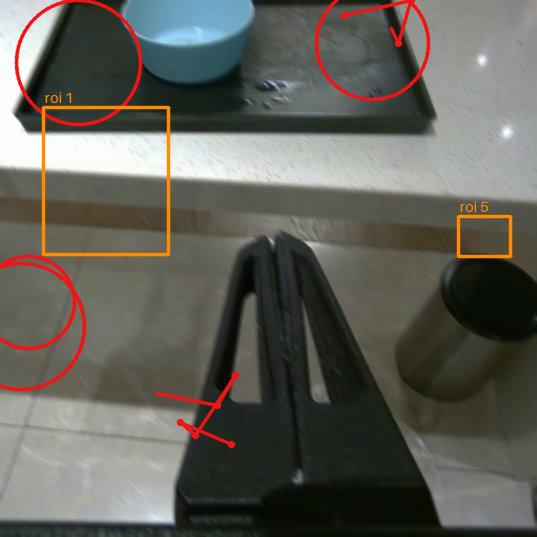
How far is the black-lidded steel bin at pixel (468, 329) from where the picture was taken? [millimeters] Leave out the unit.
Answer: 926
